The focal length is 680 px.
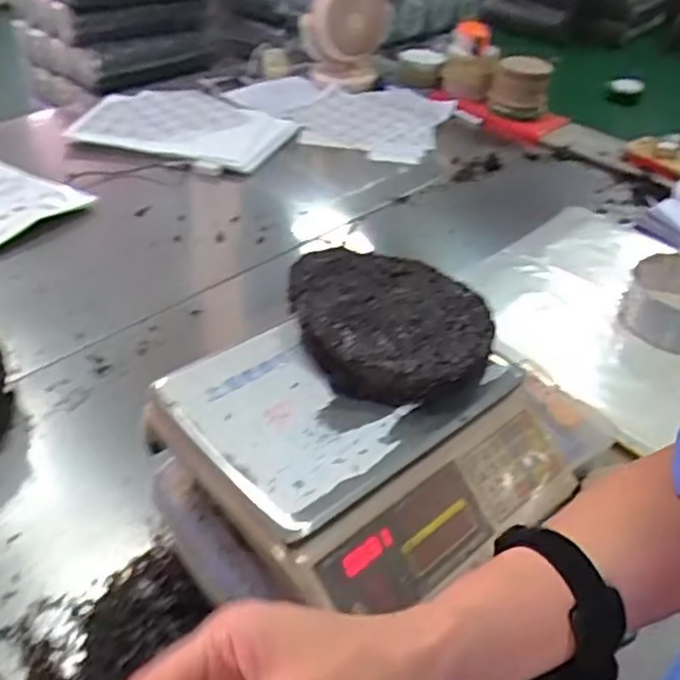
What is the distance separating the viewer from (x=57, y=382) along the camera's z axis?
1.073m

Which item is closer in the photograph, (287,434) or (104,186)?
(287,434)

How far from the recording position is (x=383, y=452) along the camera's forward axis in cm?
61.5

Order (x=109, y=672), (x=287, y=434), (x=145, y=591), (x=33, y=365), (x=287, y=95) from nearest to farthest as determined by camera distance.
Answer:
1. (x=287, y=434)
2. (x=109, y=672)
3. (x=145, y=591)
4. (x=33, y=365)
5. (x=287, y=95)

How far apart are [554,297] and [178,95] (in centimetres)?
125.7

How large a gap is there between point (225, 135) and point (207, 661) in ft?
5.664

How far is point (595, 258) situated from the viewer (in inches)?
59.79

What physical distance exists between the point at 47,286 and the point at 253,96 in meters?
1.061

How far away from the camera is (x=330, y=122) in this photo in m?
2.037

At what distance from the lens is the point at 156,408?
0.659m

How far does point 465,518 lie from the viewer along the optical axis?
2.125 feet

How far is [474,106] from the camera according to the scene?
2.237m

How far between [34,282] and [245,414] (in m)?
0.842

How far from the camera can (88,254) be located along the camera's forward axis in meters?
1.381

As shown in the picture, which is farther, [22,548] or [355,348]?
[22,548]

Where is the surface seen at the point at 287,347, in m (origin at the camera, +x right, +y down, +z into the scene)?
(-0.056, 0.008, 0.724)

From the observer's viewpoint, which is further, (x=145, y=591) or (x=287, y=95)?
(x=287, y=95)

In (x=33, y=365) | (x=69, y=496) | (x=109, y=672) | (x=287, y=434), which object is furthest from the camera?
(x=33, y=365)

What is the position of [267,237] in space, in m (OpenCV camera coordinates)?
(-0.158, -0.225, 1.477)

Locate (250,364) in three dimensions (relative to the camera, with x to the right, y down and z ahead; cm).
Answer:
(-9.3, 2.5, 69.8)

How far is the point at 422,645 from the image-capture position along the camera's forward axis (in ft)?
0.881

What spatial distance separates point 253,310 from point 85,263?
374 millimetres

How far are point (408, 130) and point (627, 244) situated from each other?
763 mm
